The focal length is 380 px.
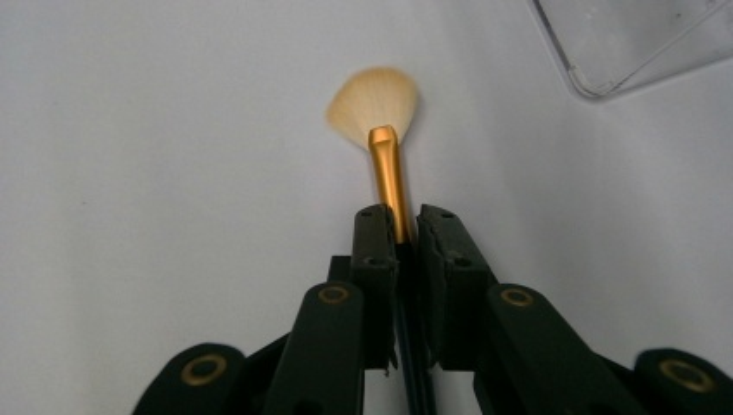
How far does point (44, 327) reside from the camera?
0.108 meters

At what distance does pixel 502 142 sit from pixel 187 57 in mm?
106

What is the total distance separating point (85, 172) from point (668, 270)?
17.9 centimetres

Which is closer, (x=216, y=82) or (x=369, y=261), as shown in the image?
(x=369, y=261)

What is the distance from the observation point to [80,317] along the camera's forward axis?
10.8 cm

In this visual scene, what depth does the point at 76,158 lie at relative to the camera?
0.118 m

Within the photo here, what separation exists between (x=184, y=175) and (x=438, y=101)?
0.083 m

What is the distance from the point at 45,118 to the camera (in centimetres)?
12.1

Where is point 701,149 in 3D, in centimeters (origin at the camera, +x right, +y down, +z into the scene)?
(10.4, -1.8, 11.6)

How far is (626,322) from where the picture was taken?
106mm

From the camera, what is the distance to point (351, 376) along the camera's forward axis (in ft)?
0.166

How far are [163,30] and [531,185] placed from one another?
13.1 cm

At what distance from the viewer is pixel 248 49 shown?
0.124 metres

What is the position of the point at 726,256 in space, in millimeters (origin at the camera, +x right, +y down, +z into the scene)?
(106, 14, 110)

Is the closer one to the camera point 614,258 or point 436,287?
point 436,287

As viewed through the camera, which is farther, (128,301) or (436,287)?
(128,301)

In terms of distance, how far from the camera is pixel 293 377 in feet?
0.164

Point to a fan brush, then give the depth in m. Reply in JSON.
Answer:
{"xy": [376, 108], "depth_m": 0.116}
